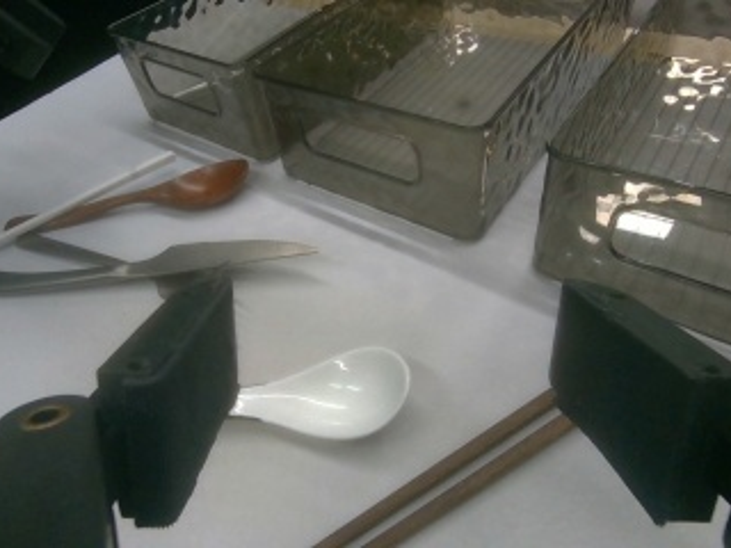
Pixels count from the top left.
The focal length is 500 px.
The image puts the point at <359, 81> at a depth of 398 mm.
As for the point at <389, 266> and the white spoon at <334, 396>, the farther away is the point at <389, 266>.
As the crow flies, the point at <590, 450> to the white spoon at <334, 396> is 111 mm.
Measured from the camera, the point at <245, 450> is 221 mm away.
Between the point at <458, 325> and the point at <394, 250>, the more distant from the lens is the point at <394, 250>.
distance from the point at <359, 81> to the point at <394, 250> is roughly 178 mm
The image puts the point at <665, 231> at a depth of 270 mm.
